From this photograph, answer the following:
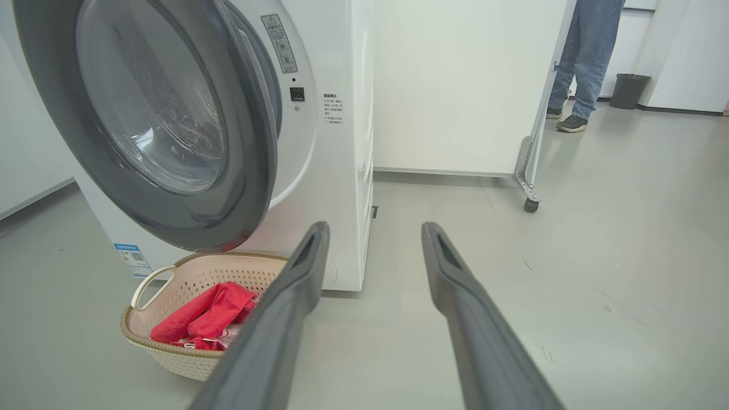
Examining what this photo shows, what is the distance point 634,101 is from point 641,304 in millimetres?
2932

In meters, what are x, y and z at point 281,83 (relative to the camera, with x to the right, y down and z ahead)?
(-0.128, -0.225, 0.437)

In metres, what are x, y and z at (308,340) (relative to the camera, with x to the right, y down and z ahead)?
(-0.114, 0.241, 0.584)

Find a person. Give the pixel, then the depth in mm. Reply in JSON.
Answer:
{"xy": [586, 50], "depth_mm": 1734}

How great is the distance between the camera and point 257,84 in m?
0.283

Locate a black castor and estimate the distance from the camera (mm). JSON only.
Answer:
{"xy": [531, 205], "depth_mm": 968}

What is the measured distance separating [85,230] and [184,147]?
0.729 meters

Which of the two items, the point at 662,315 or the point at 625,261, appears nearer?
the point at 662,315

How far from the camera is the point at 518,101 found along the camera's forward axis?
928 millimetres

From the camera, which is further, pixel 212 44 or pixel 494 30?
pixel 494 30

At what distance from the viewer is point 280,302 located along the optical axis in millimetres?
78

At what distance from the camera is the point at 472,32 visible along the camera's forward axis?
839 millimetres

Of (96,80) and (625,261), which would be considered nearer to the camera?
(96,80)

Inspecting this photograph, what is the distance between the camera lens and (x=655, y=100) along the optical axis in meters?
2.302

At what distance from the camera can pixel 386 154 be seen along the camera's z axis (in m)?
1.098

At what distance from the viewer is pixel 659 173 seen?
4.112 ft

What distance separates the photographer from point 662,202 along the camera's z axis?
3.357 ft

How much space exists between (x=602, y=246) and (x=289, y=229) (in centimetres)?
90.7

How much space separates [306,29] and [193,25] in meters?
0.164
